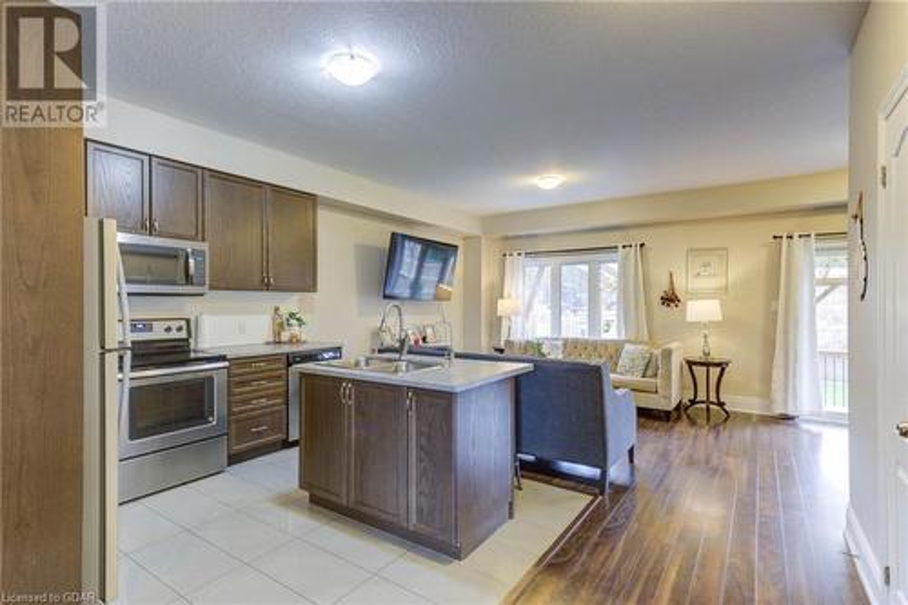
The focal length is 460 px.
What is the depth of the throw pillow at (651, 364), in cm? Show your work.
Endpoints: (656, 352), (647, 377)
Physical size: about 31.3 cm
Apparent size = sqrt((656 - 647)^2 + (377 - 352)^2) = 27 px
Depth = focal length * physical size / apparent size = 460 * 31.3 / 27 = 533.3 cm
